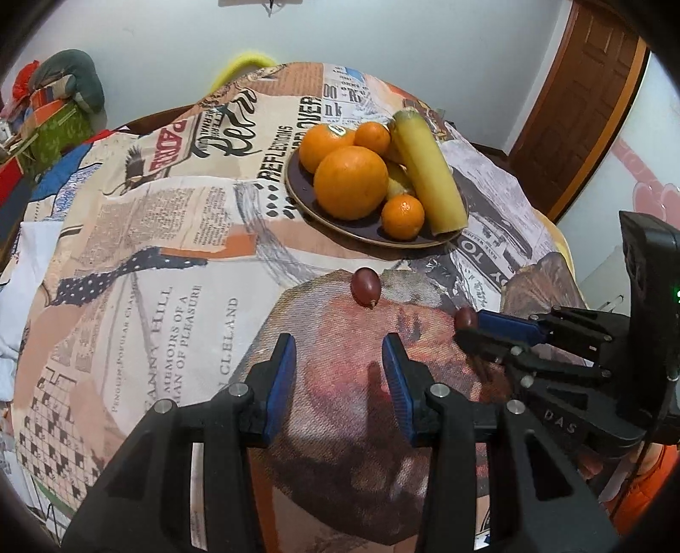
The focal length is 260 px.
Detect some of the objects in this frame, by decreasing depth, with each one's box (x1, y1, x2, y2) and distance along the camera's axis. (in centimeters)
yellow chair: [209, 52, 277, 93], 91.8 cm
yellow chair: [533, 208, 575, 279], 32.2 cm
dark round plate: [286, 151, 460, 249], 22.7 cm
orange fruit: [299, 124, 355, 174], 21.1 cm
orange fruit: [354, 122, 391, 156], 19.5 cm
orange fruit: [381, 194, 425, 240], 19.4 cm
orange fruit: [314, 146, 389, 220], 18.5 cm

